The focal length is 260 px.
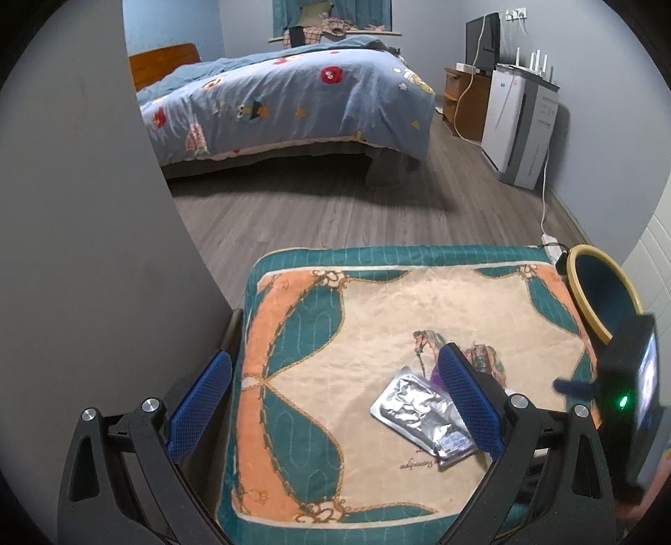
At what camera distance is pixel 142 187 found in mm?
238

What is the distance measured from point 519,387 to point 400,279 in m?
0.225

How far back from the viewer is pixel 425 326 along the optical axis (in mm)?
314

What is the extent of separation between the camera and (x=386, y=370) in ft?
0.914

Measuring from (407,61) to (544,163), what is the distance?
243.3 centimetres

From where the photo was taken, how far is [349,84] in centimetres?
68.8

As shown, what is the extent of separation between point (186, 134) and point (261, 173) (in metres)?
0.412

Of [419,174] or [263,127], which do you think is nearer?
[263,127]

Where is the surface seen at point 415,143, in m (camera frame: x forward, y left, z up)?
(0.763, -0.268, 0.450)

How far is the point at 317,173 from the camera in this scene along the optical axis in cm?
106.0

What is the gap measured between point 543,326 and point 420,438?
24.6 centimetres

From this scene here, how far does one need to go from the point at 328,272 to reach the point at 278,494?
0.947 feet

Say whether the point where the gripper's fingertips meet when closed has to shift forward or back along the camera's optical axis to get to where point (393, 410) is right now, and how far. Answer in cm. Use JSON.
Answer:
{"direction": "forward", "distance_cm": 11.2}

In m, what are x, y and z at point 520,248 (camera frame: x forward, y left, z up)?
(0.369, -0.323, 0.049)

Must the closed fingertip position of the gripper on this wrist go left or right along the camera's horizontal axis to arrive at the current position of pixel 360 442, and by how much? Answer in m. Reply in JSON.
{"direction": "right", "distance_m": 0.025}

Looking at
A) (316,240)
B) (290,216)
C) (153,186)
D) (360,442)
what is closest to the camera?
(360,442)

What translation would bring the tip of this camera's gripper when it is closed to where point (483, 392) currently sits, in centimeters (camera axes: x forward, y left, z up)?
(-5.9, -5.1, -0.5)

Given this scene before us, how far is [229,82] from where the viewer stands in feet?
2.458

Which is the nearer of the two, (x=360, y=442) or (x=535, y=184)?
(x=360, y=442)

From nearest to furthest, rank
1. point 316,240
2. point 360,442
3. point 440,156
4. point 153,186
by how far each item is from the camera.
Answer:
1. point 360,442
2. point 153,186
3. point 316,240
4. point 440,156

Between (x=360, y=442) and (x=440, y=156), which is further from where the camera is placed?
(x=440, y=156)

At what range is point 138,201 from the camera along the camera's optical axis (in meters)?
0.236

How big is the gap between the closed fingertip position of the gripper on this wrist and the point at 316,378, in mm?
166

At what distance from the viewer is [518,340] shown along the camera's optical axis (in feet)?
0.928

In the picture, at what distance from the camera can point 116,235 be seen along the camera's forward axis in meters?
0.207

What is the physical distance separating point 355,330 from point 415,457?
0.170 m

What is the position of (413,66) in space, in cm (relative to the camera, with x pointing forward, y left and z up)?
(224.1, -93.6, 254.5)
